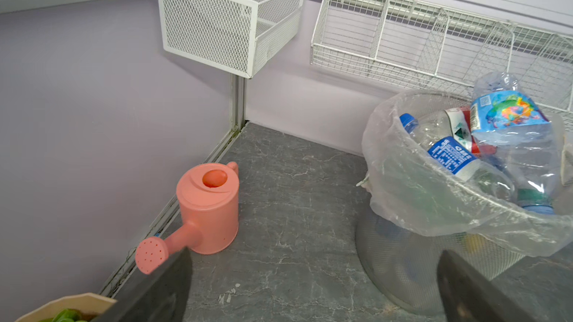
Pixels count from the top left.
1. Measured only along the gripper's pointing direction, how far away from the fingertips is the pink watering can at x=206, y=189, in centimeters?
24.9 cm
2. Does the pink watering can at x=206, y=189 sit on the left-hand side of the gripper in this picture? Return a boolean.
True
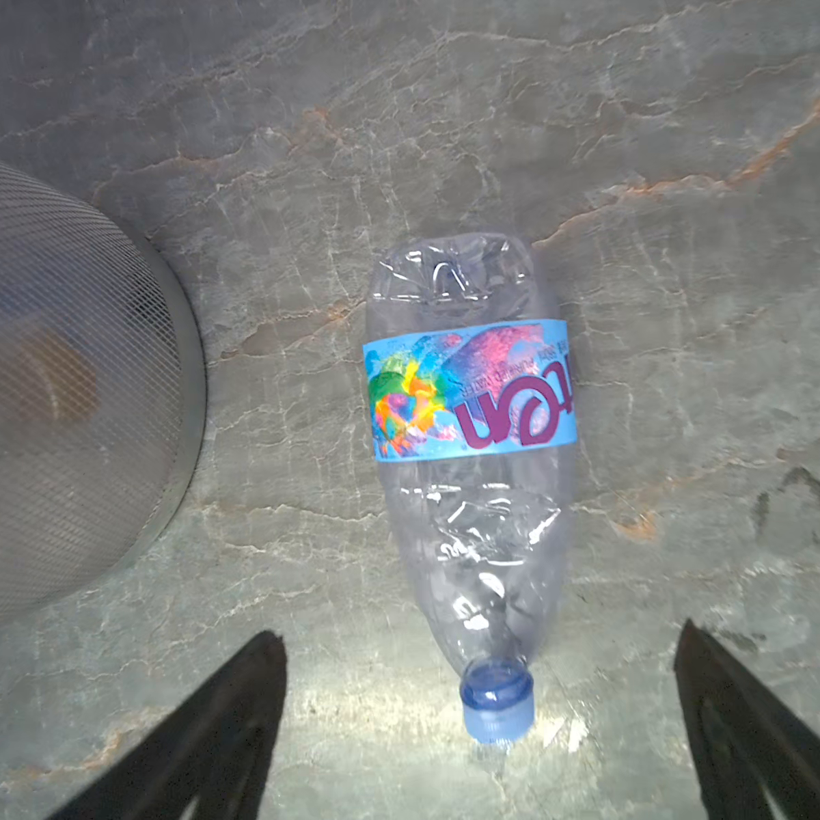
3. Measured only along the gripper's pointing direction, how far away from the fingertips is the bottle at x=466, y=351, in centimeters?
10.8 cm
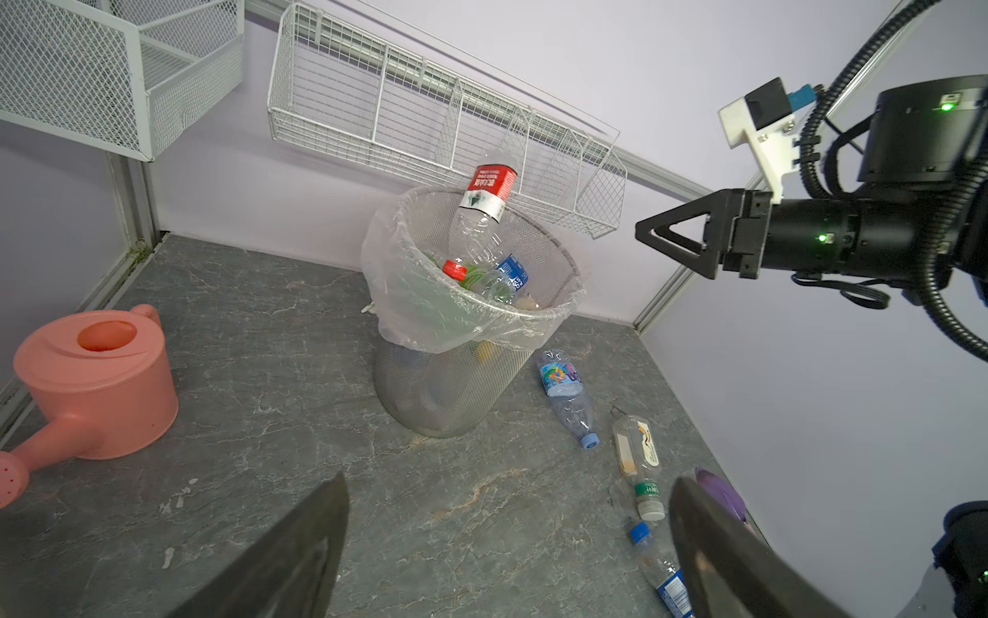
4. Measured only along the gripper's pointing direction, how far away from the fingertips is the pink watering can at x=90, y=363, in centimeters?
20.1 cm
